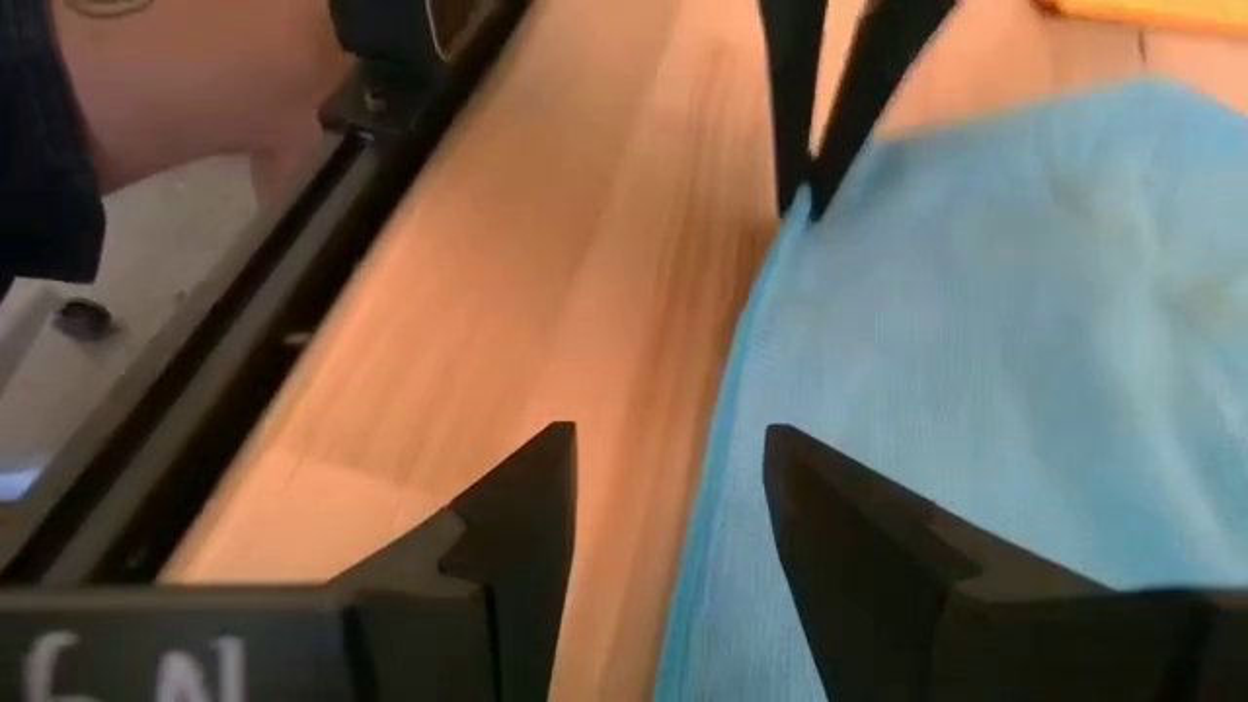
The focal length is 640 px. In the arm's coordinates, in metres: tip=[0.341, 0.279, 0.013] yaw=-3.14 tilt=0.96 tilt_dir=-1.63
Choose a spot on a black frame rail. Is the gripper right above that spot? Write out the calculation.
Black frame rail: at (293, 293)
Going straight down, the gripper lands at: (661, 509)
Gap right in the picture ≈ -0.083 m
Gap up in the picture ≈ 0.044 m
Picture right, in the arm's axes = (cos(yaw), sin(yaw)) = (cos(-3.14), sin(-3.14)) = (-1.000, -0.002)
Picture up, in the arm's axes = (-sin(yaw), cos(yaw)) = (0.002, -1.000)
Move = gap right × picture right + gap up × picture up = -0.083 × (-1.000, -0.002) + 0.044 × (0.002, -1.000) = (0.083, -0.044) m
Target = tip + move = (0.341, 0.279) + (0.083, -0.044) = (0.424, 0.235) m
Distance to move = √(0.083² + (-0.044)²) = 0.094 m
Lined up (within 0.02 m)? 0.094 ≥ 0.02, so no
